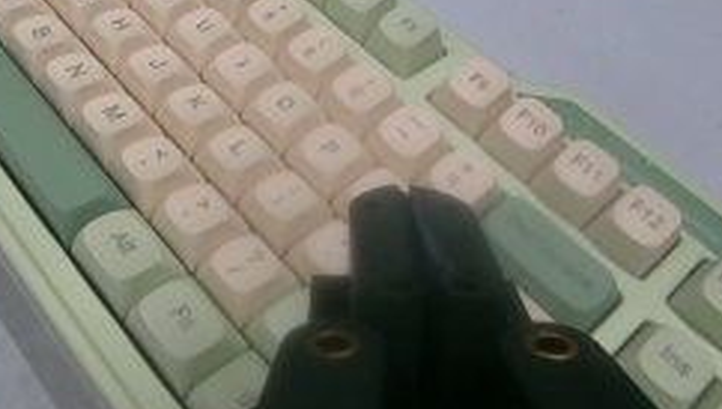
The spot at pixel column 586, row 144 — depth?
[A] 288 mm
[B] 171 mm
B
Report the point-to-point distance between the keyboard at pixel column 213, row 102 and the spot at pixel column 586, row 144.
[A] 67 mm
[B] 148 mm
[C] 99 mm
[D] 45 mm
C
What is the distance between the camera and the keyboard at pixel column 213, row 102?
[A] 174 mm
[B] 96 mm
A
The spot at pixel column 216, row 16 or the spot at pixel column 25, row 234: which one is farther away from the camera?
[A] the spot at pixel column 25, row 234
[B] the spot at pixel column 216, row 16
B
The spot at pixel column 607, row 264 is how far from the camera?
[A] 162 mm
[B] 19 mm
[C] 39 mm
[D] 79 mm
A
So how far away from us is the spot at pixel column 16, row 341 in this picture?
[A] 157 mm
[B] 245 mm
A
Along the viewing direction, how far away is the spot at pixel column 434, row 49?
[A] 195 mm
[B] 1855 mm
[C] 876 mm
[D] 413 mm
A
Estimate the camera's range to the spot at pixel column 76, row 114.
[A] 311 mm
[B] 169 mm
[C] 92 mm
B
